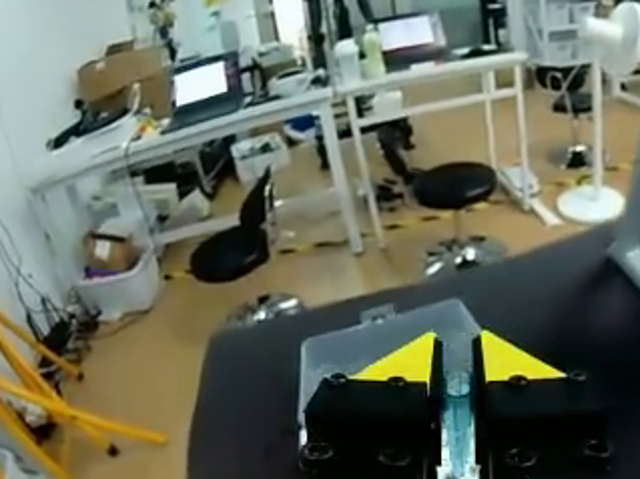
Operator: Length of the straight line joining the point at (193, 67) and the point at (195, 209) (m)?
Robot: Somewhere around 1.03 m.
Operator: How long would a straight line from the point at (352, 105) to the point at (203, 189) be (m)?
Robot: They're about 1.65 m apart.
Operator: Can you tell me whether the point at (129, 279) or the point at (203, 189) is closer to the camera?
Robot: The point at (129, 279), by the look of it.
Operator: Depth estimate for the point at (193, 67), please. In m, please.
Robot: Roughly 1.81 m.
Operator: how much farther is the point at (472, 7) compared to the point at (195, 209)
In m, please.
Robot: About 2.33 m.
Operator: how about the point at (301, 43), is it farther than 2.8 m from the camera
Reply YES or NO.
Robot: YES
